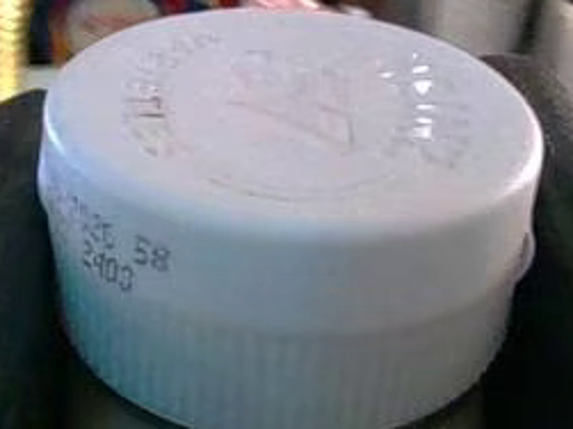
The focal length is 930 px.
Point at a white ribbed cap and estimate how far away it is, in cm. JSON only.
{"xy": [288, 197], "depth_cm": 5.8}
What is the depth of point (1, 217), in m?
0.07
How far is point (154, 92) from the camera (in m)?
0.07
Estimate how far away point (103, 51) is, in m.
0.08
